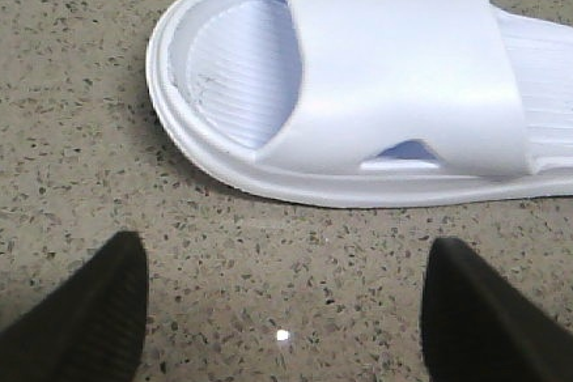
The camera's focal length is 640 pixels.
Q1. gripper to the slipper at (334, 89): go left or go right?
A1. Right.

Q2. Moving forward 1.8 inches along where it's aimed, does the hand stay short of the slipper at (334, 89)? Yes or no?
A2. Yes.

